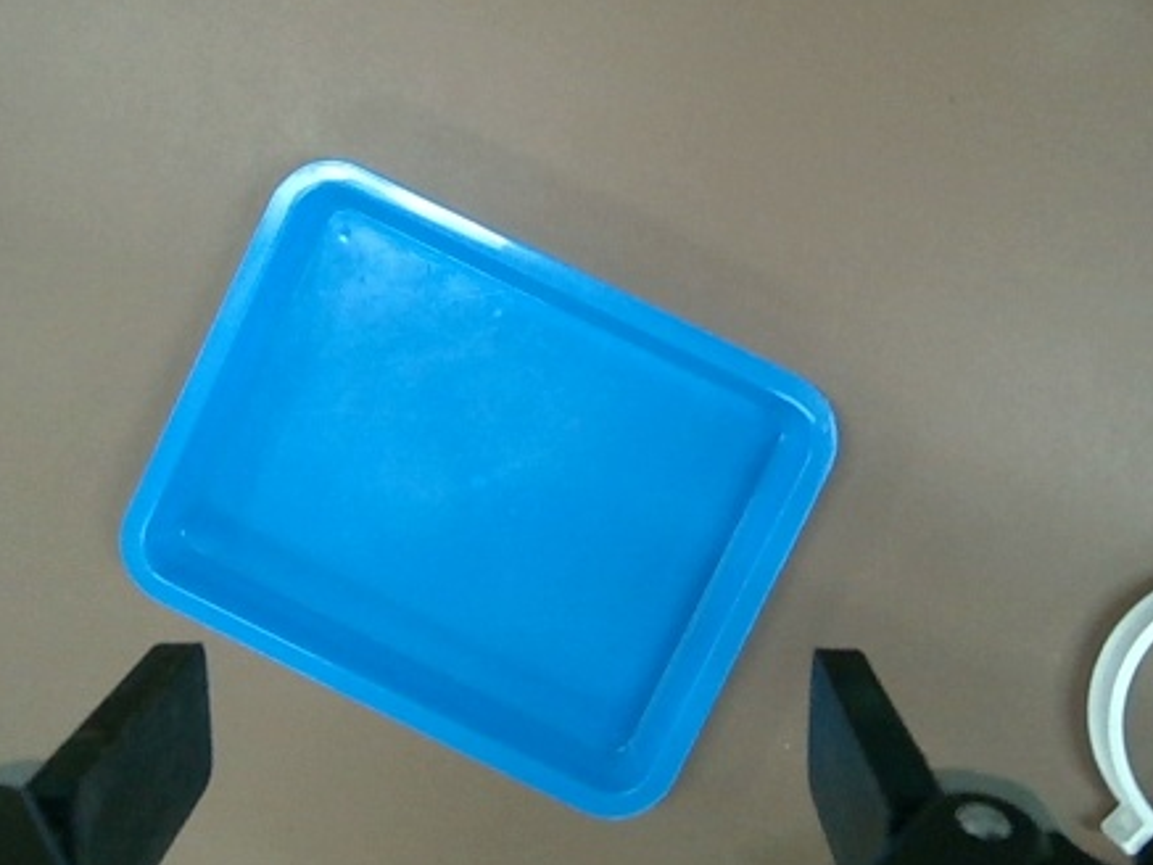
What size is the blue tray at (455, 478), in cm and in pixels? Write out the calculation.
True size ≈ 33.2 cm
Opposite edges: (201, 354), (750, 623)
Size in the image = √((750 − 201)² + (623 − 354)²) = 611 px
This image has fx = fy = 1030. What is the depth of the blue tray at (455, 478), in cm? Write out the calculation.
Depth = focal length × true size / size in the image = 1030 × 33.2 / 611 = 56.0 cm
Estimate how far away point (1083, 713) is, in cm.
57.8
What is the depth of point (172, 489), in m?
0.565
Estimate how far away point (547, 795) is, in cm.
58.7
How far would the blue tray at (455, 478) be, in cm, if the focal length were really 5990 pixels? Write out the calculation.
Depth = focal length × true size / size in the image = 5990 × 33.2 / 611 = 325.5 cm
